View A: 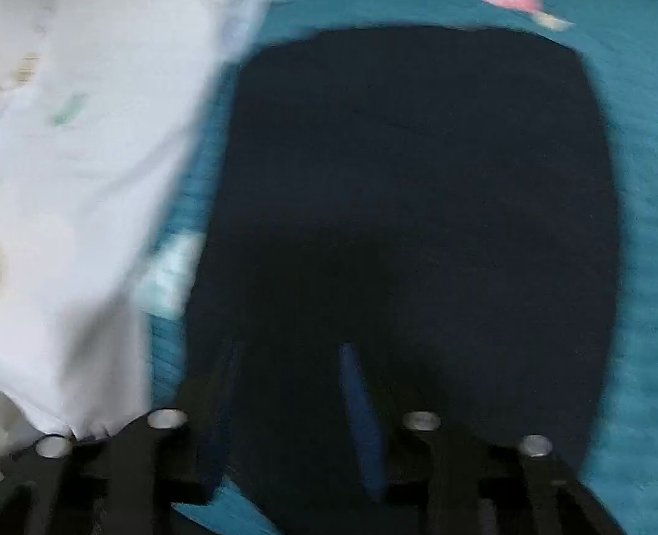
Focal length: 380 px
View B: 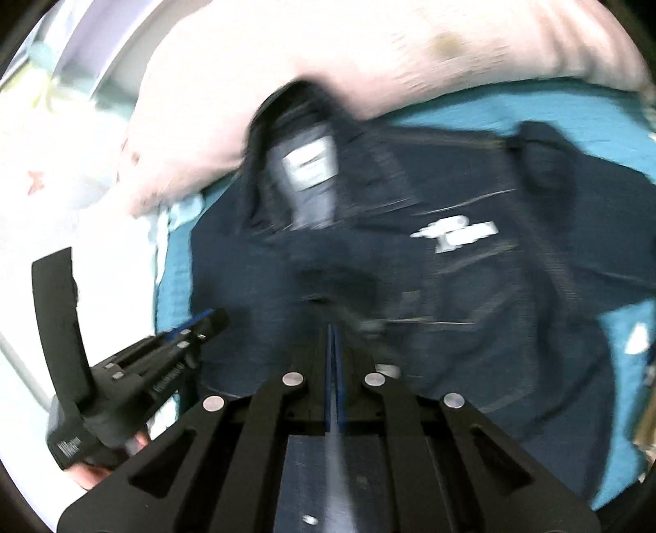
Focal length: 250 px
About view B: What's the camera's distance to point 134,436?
3.4in

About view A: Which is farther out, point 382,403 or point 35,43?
point 35,43

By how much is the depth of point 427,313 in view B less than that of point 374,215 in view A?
2.9in

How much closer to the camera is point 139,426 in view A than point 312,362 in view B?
0.8in

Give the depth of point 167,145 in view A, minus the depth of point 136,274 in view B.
-2.1in

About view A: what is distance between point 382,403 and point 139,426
2.3in

